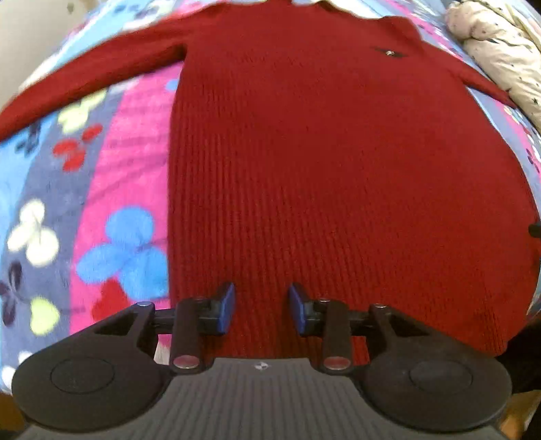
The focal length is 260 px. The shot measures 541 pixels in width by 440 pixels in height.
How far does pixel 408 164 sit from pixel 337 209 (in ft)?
0.334

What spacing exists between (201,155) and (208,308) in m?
0.116

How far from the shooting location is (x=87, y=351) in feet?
0.168

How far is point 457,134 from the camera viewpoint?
25.4cm

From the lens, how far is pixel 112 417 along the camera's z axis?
0.033 metres

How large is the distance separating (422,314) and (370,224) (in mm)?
77

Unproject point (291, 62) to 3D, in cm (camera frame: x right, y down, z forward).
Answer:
(2.6, -18.6, 26.2)

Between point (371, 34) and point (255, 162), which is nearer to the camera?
point (255, 162)

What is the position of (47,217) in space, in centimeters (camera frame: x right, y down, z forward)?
(-19.7, -0.4, 16.1)

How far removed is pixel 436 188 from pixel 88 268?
1.014ft

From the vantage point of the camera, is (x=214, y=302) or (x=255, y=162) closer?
(x=214, y=302)

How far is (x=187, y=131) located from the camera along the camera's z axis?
0.188 metres

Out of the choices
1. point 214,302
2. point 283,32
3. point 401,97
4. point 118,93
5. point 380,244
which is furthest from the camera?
point 283,32

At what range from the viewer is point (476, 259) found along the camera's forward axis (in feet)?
0.566

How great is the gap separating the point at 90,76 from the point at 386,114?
0.364 metres

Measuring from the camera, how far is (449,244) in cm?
17.9

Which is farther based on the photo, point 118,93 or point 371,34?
point 371,34

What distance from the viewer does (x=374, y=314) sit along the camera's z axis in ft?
0.288

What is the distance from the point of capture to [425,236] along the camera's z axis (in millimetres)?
180

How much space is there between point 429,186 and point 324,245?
134mm

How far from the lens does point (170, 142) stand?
18.1 centimetres

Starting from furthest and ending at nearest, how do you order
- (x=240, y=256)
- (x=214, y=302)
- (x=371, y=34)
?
1. (x=371, y=34)
2. (x=240, y=256)
3. (x=214, y=302)

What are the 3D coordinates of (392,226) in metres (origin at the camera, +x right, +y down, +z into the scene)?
(0.094, 0.005, 0.180)
